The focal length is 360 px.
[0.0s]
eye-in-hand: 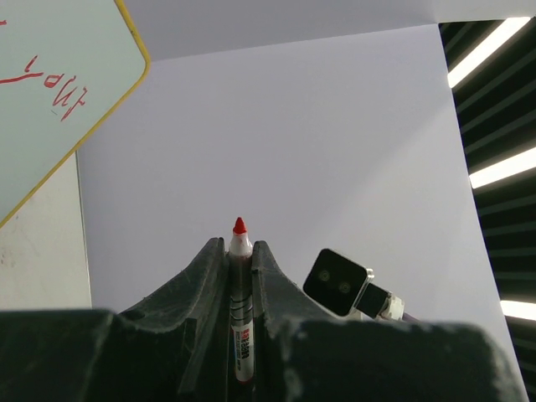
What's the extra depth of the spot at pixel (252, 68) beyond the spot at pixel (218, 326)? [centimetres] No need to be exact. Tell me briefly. Around 82 cm deeper.
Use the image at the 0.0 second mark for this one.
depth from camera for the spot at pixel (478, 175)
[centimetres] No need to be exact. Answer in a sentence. It's 234 cm away.
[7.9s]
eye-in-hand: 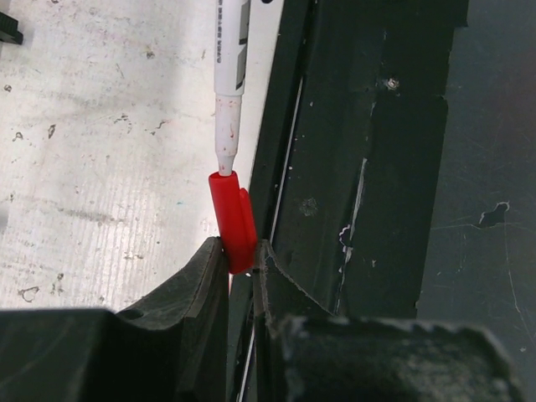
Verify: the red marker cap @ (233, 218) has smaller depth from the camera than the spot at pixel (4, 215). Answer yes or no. Yes.
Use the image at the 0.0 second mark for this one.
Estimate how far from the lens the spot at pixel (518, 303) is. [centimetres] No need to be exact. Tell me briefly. 220 cm from the camera.
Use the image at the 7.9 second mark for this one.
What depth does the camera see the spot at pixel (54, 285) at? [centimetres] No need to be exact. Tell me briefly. Looks like 26 cm.
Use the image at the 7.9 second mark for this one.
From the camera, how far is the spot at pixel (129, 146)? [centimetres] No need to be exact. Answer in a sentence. The spot at pixel (129, 146) sits about 28 cm away.
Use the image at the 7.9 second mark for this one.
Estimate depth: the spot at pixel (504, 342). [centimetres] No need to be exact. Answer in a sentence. The depth is 33 cm.
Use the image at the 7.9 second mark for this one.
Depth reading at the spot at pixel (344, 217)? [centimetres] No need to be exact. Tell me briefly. Maybe 31 cm.
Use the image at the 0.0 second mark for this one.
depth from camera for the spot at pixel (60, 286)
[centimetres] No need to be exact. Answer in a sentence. It's roughly 59 cm from the lens.
